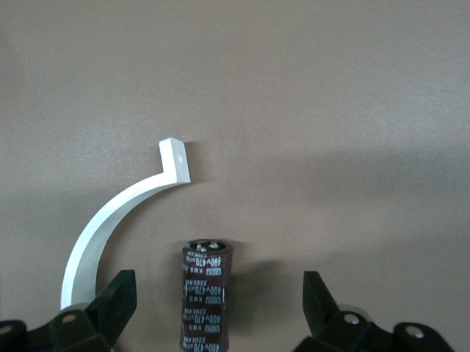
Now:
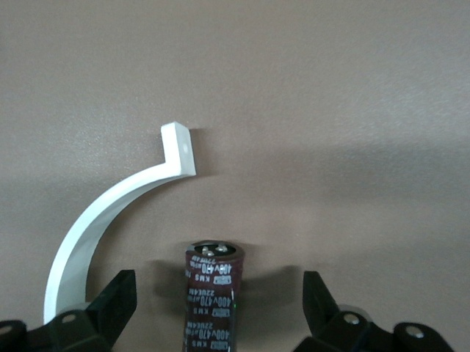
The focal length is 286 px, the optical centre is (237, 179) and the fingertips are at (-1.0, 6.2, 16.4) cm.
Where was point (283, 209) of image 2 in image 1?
[267, 211]
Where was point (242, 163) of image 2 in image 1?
[231, 171]
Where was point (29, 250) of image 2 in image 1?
[45, 251]
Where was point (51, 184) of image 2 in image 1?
[64, 192]
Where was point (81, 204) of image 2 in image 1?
[91, 209]
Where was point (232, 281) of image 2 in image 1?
[222, 272]
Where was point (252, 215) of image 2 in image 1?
[240, 216]
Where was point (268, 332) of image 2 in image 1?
[257, 319]
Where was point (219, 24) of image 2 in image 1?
[208, 51]
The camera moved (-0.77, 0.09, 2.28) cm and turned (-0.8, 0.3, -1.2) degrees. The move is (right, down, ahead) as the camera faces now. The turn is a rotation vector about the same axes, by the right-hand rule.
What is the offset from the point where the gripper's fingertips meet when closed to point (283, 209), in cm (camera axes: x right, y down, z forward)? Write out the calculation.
Same point in image 1: (267, 211)
Lens distortion: small
Without the rotation = (267, 211) rotated by (0.8, -0.3, 1.2) degrees = (265, 208)
Shift in x = 265 - 283 = -18 px
Pixels from centre = 265 - 237 = 28 px
Depth = (focal length * move right - pixels from centre * move ahead) / shift = (286 * (-0.77) - 28 * 2.28) / (-18) = (-220.22 - 63.84) / (-18) = -284.06 / (-18) = 15.8 cm
Right of the camera = (x - centre x) * depth / focal length = (283 - 237) * 15.8 / 286 = 2.5 cm
Down from the camera = (y - centre y) * depth / focal length = (209 - 179) * 15.8 / 286 = 1.7 cm
Offset = (right, down, depth) - fingertips = (2.5, 1.7, 15.8) - (-1.0, 6.2, 16.4) = (3.5, -4.5, -0.6) cm
If I closed now, would that point be between the fingertips? no
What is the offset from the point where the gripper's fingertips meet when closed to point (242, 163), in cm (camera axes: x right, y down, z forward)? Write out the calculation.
Same point in image 1: (231, 171)
Lens distortion: small, but there's too little parallax to triangulate reliably
Depth ≈ 15.4 cm
Right of the camera = (x - centre x) * depth / focal length = (242 - 237) * 15.4 / 286 = 0.3 cm
Down from the camera = (y - centre y) * depth / focal length = (163 - 179) * 15.4 / 286 = -0.9 cm
Offset = (right, down, depth) - fingertips = (0.3, -0.9, 15.4) - (-1.0, 6.2, 16.4) = (1.3, -7.1, -1.0) cm
If I closed now, would that point be between the fingertips? no
